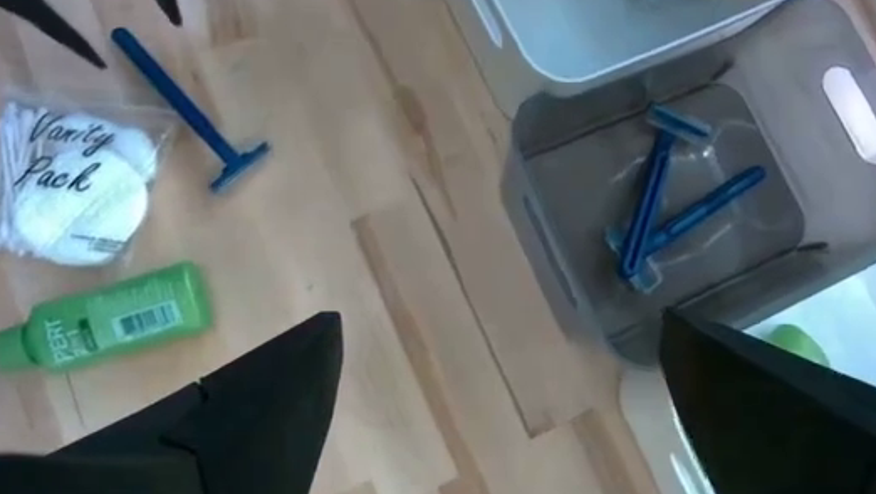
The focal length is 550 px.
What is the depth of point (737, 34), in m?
0.299
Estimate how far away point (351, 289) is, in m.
0.308
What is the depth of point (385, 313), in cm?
30.8
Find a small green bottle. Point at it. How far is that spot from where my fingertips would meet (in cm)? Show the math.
Where the fingertips would meet: at (515, 341), depth ≈ 10.9 cm
Small green bottle: at (89, 326), depth ≈ 26.4 cm
Forward = object depth - fingertip depth = 26.4 - 10.9 = 15.5 cm
Right of the fingertips ≈ -19.2 cm
Down from the fingertips ≈ 2.0 cm
Total distance = sqrt(forward^2 + right^2 + down^2) = sqrt(15.5^2 + (-19.2)^2 + 2.0^2) = 24.8 cm
